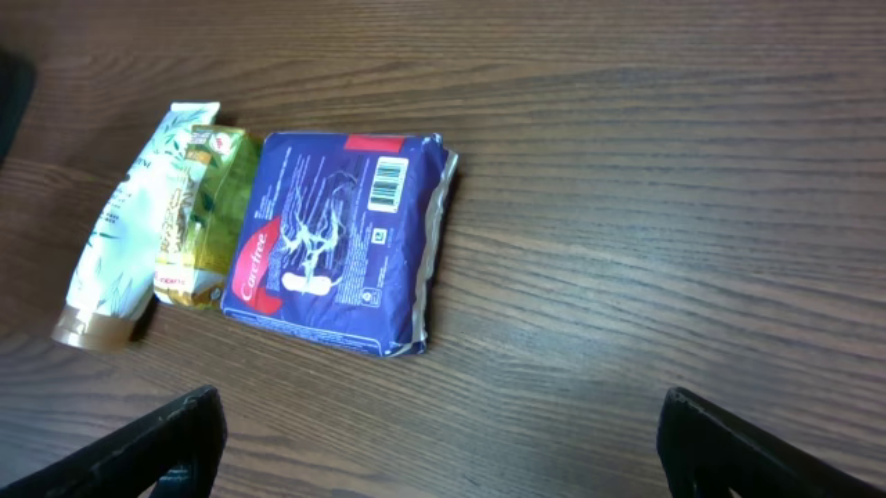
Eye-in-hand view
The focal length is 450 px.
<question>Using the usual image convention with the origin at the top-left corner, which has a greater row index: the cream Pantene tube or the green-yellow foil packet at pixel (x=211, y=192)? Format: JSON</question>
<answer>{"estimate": "the cream Pantene tube"}</answer>
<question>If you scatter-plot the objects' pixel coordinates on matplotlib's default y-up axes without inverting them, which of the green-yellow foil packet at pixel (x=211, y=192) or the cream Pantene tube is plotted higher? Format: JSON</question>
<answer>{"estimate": "the cream Pantene tube"}</answer>
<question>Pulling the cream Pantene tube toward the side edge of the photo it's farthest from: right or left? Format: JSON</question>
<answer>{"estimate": "right"}</answer>
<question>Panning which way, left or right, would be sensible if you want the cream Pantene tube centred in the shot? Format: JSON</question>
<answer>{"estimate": "left"}</answer>
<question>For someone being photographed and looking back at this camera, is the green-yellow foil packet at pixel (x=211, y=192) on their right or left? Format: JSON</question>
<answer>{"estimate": "right"}</answer>
